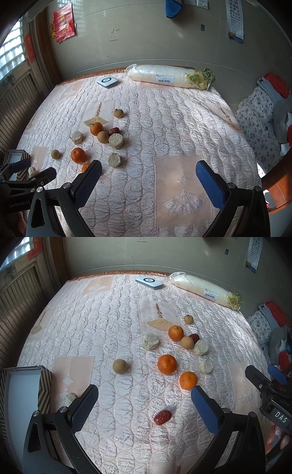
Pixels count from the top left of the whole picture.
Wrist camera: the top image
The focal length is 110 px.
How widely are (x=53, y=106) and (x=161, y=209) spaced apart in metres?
0.529

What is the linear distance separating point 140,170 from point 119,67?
69.1cm

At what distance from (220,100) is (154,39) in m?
0.538

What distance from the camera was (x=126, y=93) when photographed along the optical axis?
0.360m

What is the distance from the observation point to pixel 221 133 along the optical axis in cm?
24.0

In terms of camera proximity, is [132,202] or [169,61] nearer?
[132,202]

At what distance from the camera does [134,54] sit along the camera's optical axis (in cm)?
60.0

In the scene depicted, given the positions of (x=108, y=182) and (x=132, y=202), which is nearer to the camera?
(x=132, y=202)

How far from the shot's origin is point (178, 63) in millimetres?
655

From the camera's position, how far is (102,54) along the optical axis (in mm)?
569

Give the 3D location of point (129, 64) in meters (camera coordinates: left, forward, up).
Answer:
(0.117, 0.648, 0.427)

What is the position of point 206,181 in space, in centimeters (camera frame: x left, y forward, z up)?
(-5.2, 8.1, -4.6)

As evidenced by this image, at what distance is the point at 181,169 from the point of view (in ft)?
0.642

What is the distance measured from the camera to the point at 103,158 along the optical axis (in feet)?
0.712

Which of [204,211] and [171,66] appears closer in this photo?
[204,211]

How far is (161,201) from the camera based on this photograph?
6.30 inches

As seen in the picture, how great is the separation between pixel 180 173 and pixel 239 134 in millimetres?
196

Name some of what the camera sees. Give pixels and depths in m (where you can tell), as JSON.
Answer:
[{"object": "floral cushion", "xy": [259, 116]}, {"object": "long wrapped radish", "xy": [169, 76], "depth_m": 0.339}]
